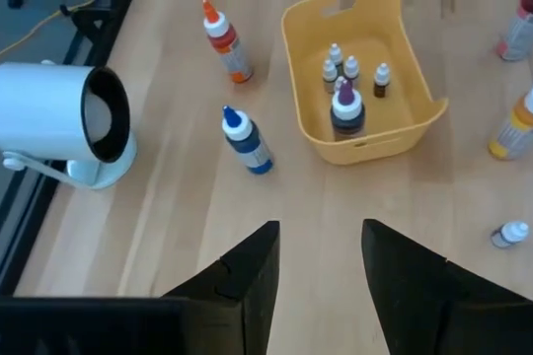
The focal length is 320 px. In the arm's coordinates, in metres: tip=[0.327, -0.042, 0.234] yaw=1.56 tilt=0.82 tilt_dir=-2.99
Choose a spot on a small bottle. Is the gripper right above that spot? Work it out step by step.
Small bottle: at (509, 235)
Going straight down, the gripper lands at: (343, 302)
Gap right in the picture ≈ 0.154 m
Gap up in the picture ≈ 0.053 m
Picture right, in the arm's axes = (cos(yaw), sin(yaw)) = (cos(1.56), sin(1.56)) = (0.011, 1.000)
Picture up, in the arm's axes = (-sin(yaw), cos(yaw)) = (-1.000, 0.011)
Move = gap right · picture right + gap up · picture up = 0.154 · (0.011, 1.000) + 0.053 · (-1.000, 0.011) = (-0.051, 0.155) m
Target = tip + move = (0.327, -0.042) + (-0.051, 0.155) = (0.276, 0.113) m
Length of the move = √((-0.051)² + 0.155²) = 0.163 m
Lined up (within 0.02 m)? 0.163 ≥ 0.02, so no
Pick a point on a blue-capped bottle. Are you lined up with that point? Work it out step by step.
Blue-capped bottle: at (242, 132)
Going straight down, the gripper lands at: (343, 302)
Gap right in the picture ≈ -0.086 m
Gap up in the picture ≈ 0.150 m
Picture right, in the arm's axes = (cos(yaw), sin(yaw)) = (cos(1.56), sin(1.56)) = (0.011, 1.000)
Picture up, in the arm's axes = (-sin(yaw), cos(yaw)) = (-1.000, 0.011)
Move = gap right · picture right + gap up · picture up = -0.086 · (0.011, 1.000) + 0.150 · (-1.000, 0.011) = (-0.151, -0.084) m
Target = tip + move = (0.327, -0.042) + (-0.151, -0.084) = (0.176, -0.126) m
Length of the move = √((-0.151)² + (-0.084)²) = 0.173 m
Lined up (within 0.02 m)? 0.173 ≥ 0.02, so no
